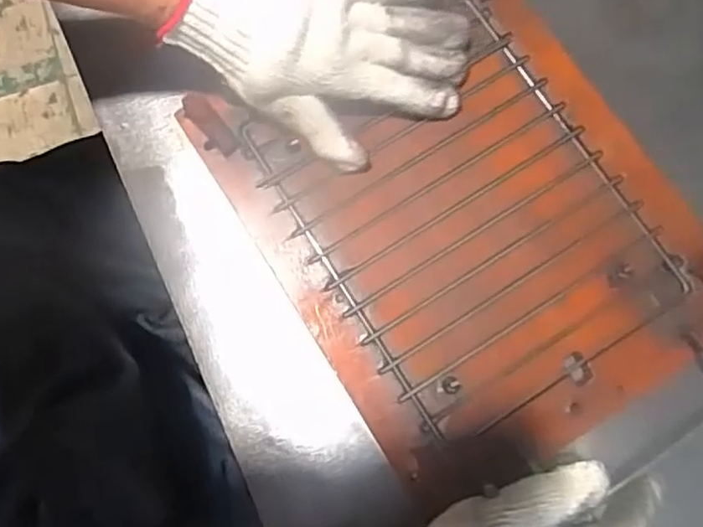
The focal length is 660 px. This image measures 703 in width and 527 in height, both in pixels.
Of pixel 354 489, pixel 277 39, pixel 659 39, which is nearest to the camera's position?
pixel 277 39

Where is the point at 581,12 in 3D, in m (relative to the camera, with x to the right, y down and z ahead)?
(0.165, -0.181, 0.481)

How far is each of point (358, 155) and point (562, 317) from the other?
162 mm

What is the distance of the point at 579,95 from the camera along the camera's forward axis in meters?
0.453

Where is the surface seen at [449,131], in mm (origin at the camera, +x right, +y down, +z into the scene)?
(64, -87, 441)

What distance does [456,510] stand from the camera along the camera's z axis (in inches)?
14.72

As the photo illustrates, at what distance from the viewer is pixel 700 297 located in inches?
17.00

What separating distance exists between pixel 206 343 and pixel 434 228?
16.4 cm

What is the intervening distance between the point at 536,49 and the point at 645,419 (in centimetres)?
24.7

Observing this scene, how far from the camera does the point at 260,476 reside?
16.34 inches

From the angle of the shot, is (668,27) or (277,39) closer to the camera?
(277,39)

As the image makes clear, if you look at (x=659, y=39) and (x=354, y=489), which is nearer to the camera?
(x=354, y=489)

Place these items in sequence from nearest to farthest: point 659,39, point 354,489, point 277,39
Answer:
point 277,39 → point 354,489 → point 659,39

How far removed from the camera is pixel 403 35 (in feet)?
1.381

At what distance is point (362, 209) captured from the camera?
0.428m

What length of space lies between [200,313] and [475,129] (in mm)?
217

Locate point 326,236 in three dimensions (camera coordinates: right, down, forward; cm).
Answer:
(-1.6, -1.7, 42.4)

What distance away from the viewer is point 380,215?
42.8 cm

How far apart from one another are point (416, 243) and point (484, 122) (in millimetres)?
95

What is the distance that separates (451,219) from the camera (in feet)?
1.414

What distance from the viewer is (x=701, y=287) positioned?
433 mm

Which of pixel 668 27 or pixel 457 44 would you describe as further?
pixel 668 27
